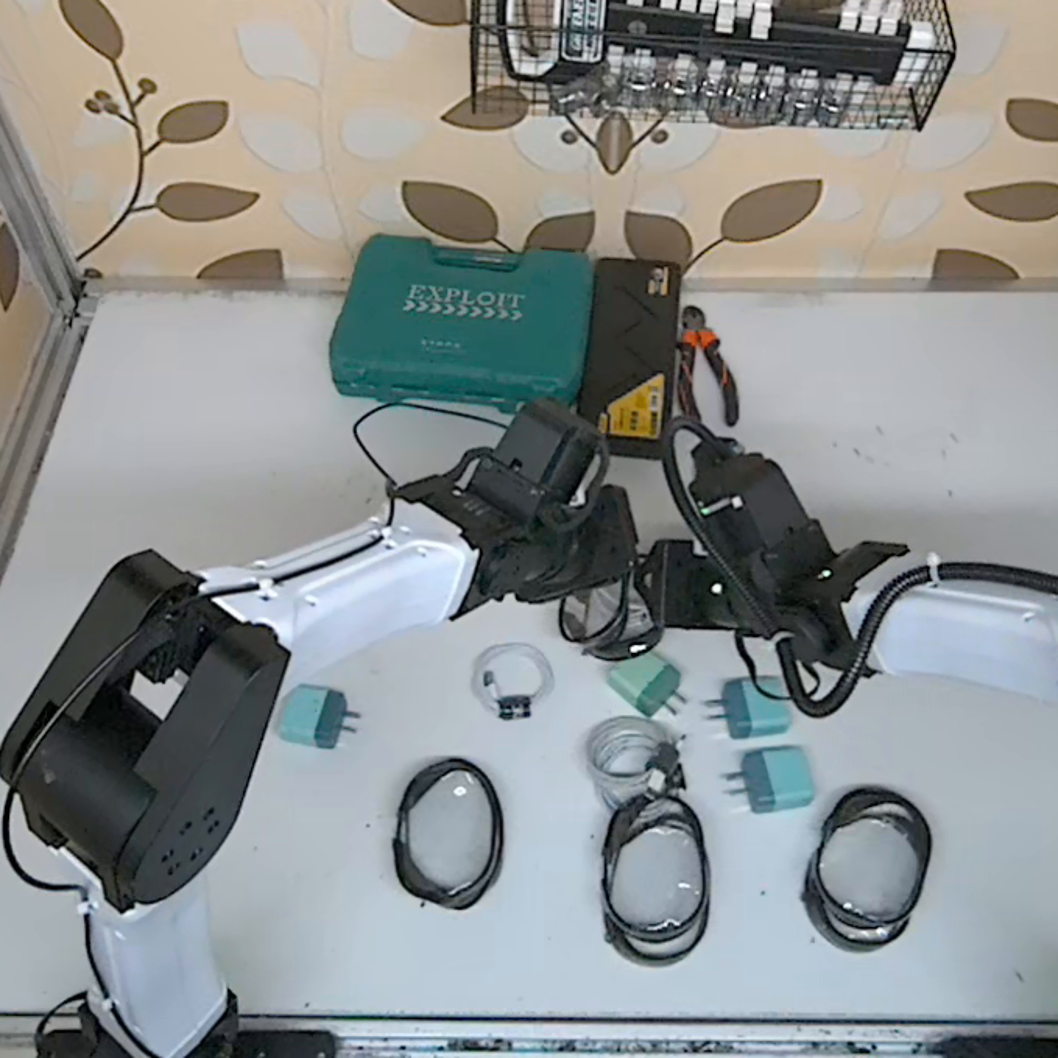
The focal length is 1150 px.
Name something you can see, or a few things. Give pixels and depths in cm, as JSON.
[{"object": "black pouch", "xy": [859, 884], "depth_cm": 83.4}, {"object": "black pouch", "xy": [658, 840], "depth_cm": 86.2}, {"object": "orange black pliers", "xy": [695, 337], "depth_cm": 117.3}, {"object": "green plastic tool case", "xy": [416, 315], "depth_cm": 114.2}, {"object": "green charger", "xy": [776, 779], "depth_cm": 87.5}]
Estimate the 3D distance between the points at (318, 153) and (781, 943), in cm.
80.9
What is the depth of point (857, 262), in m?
1.245
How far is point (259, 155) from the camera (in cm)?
114.2
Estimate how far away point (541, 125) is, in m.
1.111
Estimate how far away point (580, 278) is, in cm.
118.0
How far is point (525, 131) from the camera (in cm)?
111.2
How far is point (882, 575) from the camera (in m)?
0.684
